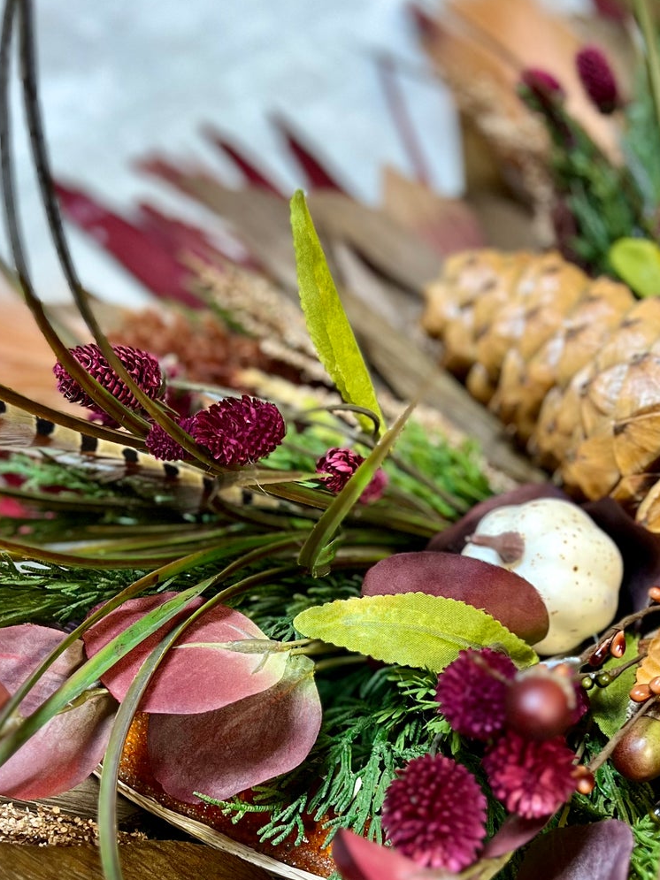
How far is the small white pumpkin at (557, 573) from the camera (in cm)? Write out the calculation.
Edge pixels: (503, 506), (599, 632)
Actual size ~ 5.9 cm
Size in the image = sqrt((599 - 503)**2 + (632 - 506)**2) = 158 px
Focal length ~ 1250 px
Depth = focal length * actual size / size in the image = 1250 * 5.9 / 158 = 46.7 cm
